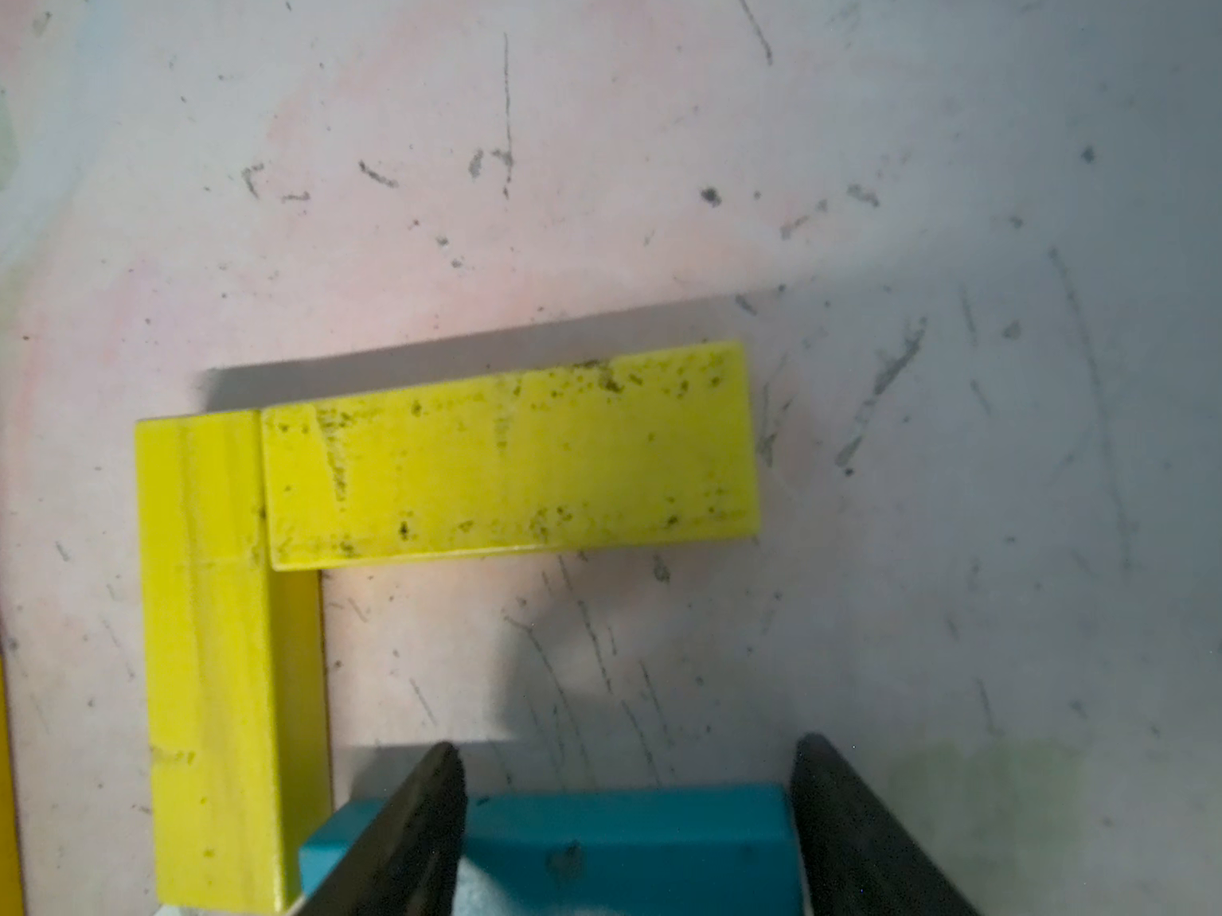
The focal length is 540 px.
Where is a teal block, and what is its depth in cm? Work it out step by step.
Position in the image: (629, 855)
Edge pixels: (464, 850), (798, 850)
Size in pixels = 798 − 464 = 334 px
Physical size ≈ 5.8 cm
Distance from the camera = focal length × physical size / size in pixels = 540 × 5.8 / 334 = 9.4 cm
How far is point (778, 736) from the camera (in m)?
0.099
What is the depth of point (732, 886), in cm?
8.7
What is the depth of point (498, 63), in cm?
11.1
